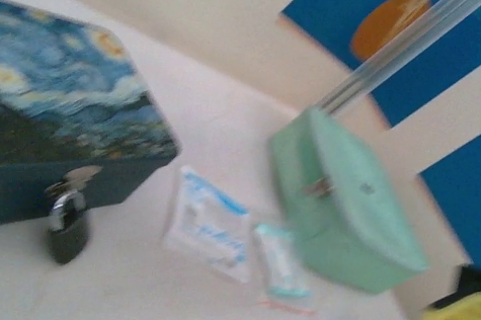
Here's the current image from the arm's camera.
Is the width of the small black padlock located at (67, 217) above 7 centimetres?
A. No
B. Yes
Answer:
A
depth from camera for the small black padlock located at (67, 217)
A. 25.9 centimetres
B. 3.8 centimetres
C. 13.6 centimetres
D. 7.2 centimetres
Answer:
A
